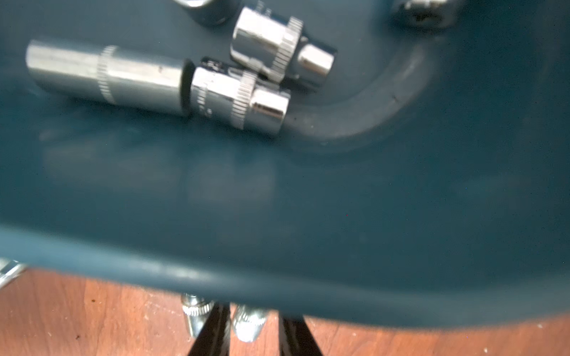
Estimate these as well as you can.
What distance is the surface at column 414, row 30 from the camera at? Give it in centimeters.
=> 8.2 cm
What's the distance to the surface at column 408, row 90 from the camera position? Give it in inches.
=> 3.4 in
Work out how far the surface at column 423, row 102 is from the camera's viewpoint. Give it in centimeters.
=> 8.3 cm
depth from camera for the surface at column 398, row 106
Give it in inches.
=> 3.4 in
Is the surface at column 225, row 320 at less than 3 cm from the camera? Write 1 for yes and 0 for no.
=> 0
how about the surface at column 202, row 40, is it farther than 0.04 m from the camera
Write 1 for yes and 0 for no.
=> 1
